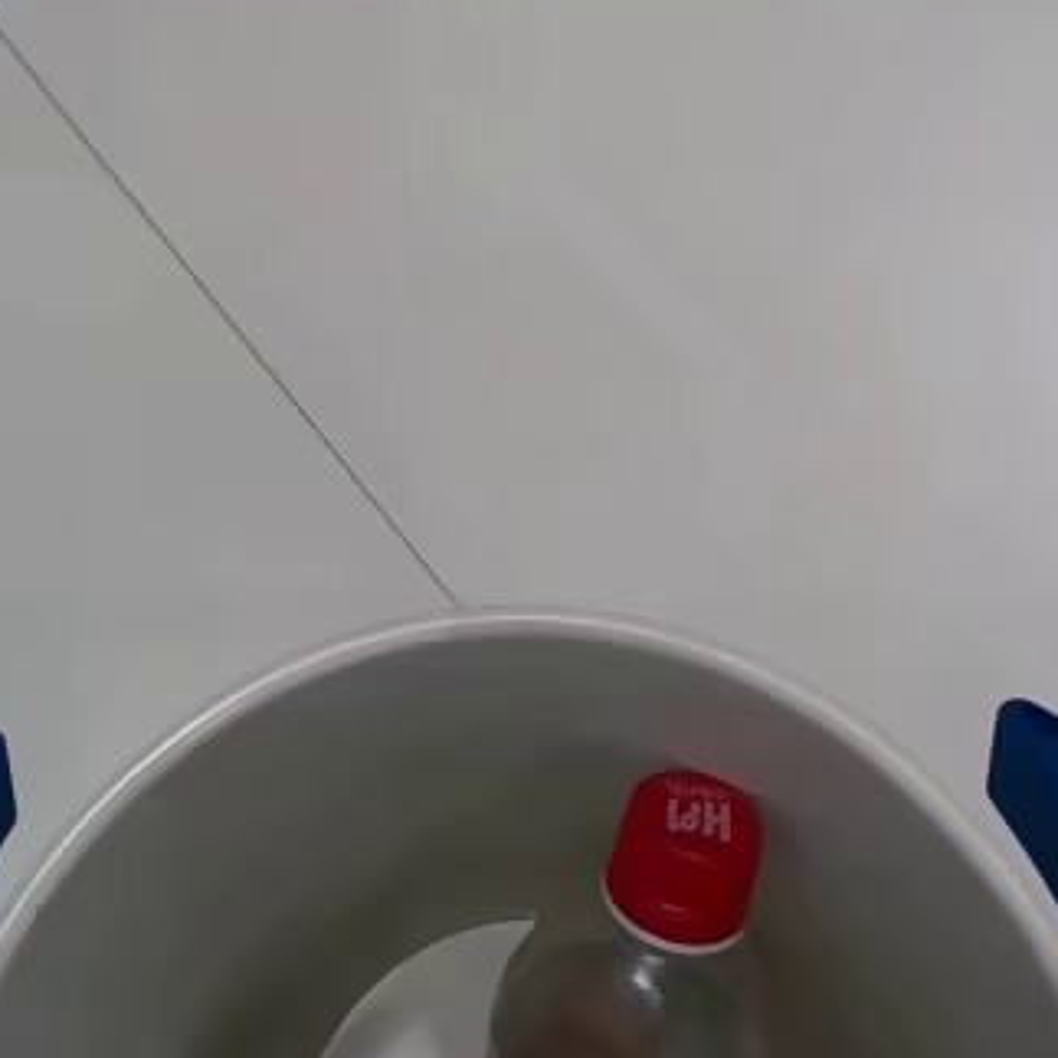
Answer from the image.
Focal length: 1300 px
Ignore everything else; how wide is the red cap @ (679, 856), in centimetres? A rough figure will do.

3

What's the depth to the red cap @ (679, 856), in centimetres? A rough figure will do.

27

